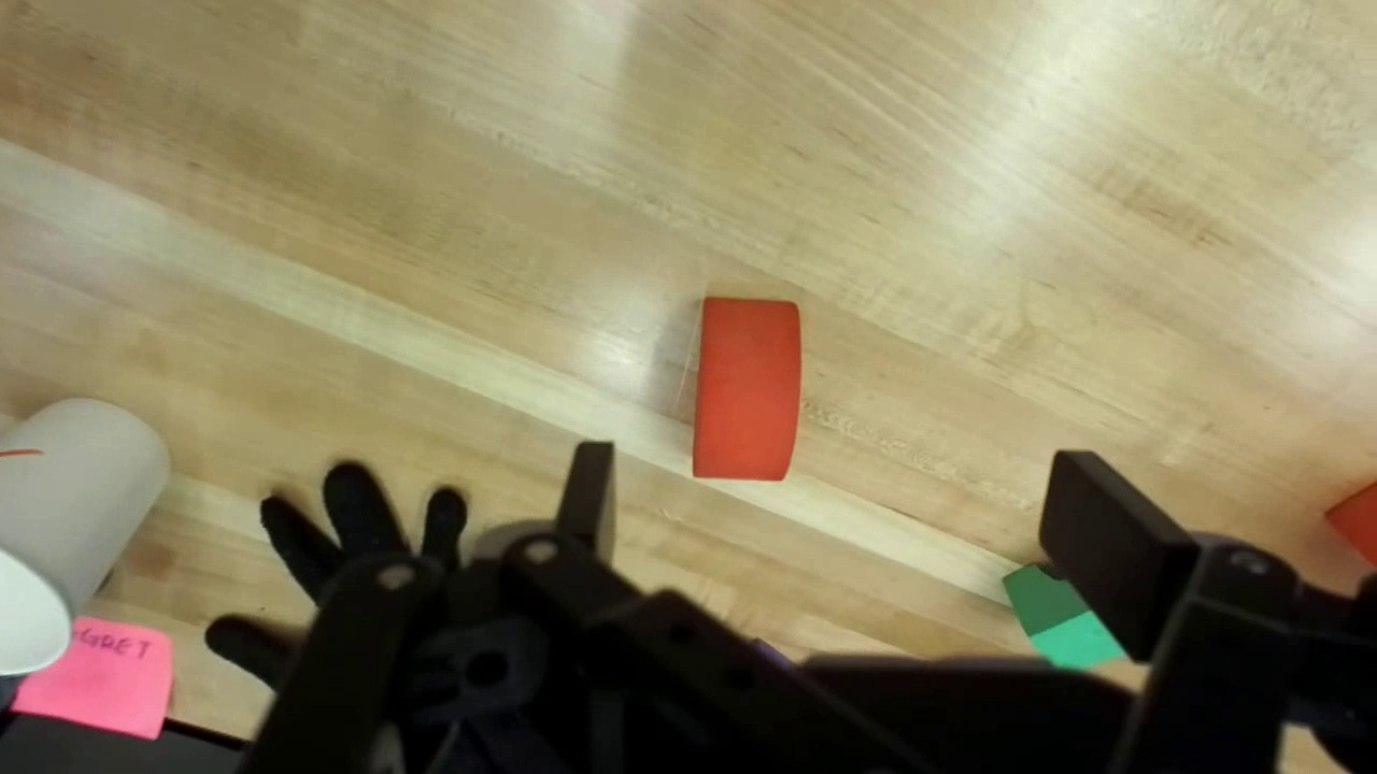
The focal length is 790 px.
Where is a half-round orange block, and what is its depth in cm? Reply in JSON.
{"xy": [753, 345], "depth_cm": 28.5}
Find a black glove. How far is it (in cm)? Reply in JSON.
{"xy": [245, 643], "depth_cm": 41.1}
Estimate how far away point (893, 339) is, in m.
0.313
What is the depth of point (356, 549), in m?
0.363
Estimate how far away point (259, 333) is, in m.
0.320
